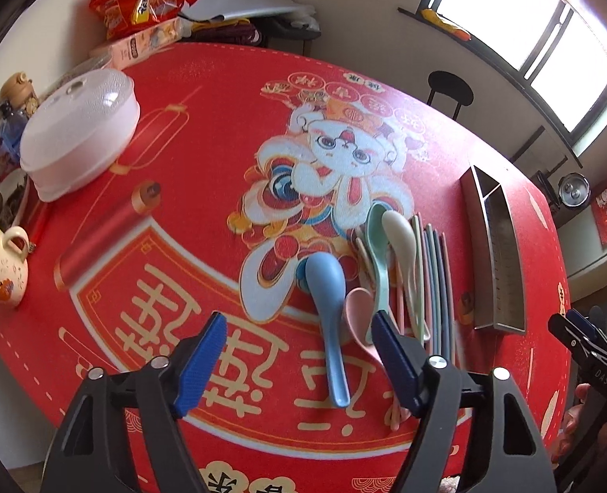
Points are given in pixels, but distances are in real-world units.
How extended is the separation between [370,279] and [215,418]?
0.202 m

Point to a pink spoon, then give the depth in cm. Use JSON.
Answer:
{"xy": [359, 315], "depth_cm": 20.9}

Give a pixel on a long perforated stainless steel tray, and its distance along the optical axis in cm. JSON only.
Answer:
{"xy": [501, 256], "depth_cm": 30.5}

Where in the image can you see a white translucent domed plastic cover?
[78,133]

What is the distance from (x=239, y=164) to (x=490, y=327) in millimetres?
368

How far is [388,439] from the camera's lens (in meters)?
0.173

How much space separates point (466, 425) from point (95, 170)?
0.561 metres

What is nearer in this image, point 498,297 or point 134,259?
point 134,259

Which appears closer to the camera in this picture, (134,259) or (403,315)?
(134,259)

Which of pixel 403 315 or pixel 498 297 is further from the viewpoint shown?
pixel 498 297

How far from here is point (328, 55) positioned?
938mm

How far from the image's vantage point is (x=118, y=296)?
0.182 m

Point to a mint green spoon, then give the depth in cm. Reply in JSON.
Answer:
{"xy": [378, 256], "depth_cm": 24.1}

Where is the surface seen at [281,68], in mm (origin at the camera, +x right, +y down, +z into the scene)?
(-43, -371, 406)

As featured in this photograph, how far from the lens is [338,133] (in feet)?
1.096

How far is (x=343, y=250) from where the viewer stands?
0.252 m

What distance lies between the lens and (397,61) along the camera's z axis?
87.4 centimetres

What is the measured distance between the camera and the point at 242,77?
0.367 metres

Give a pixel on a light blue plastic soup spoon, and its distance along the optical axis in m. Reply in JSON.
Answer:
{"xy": [327, 298], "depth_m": 0.211}

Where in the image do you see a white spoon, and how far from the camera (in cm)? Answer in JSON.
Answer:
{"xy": [399, 240], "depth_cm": 24.2}

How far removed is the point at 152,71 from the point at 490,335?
78.5 cm

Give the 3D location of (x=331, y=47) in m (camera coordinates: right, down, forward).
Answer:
(0.146, -0.986, 0.895)

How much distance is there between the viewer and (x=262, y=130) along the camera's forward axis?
30.7cm
